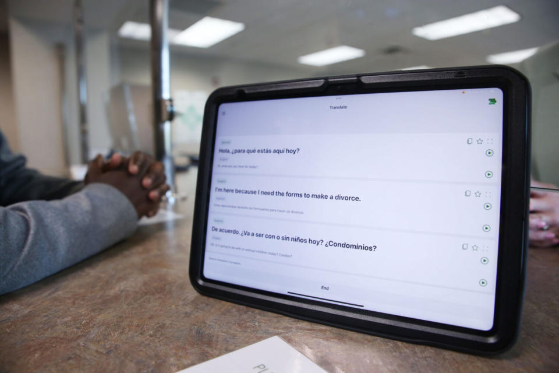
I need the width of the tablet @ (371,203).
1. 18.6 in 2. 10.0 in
2
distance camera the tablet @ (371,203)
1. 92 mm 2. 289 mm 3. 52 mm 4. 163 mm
2
